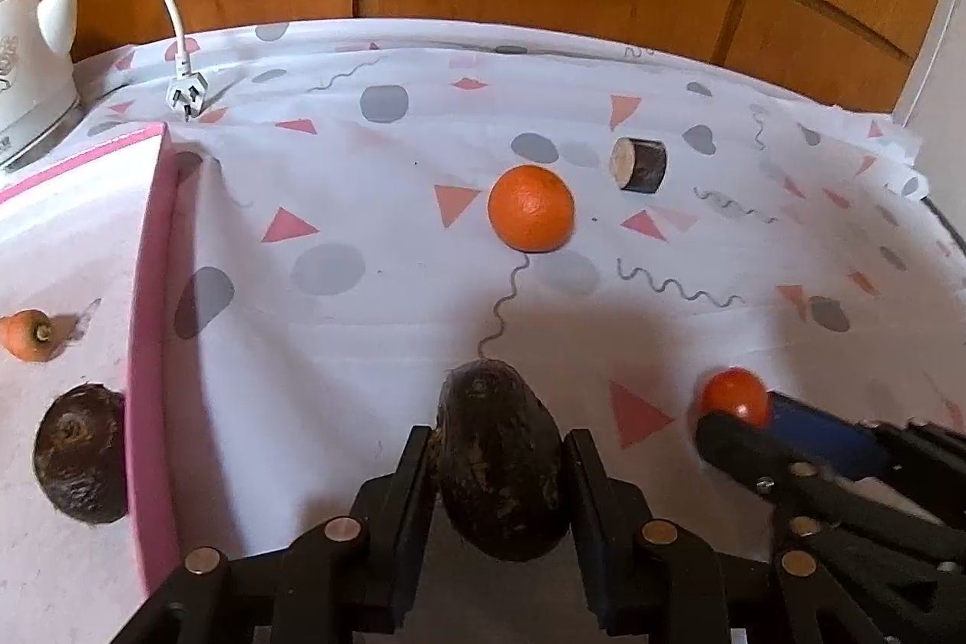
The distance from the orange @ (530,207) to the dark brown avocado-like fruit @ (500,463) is 5 inches.
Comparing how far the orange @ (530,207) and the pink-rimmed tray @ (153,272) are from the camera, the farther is the orange.
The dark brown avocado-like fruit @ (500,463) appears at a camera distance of 4 inches.
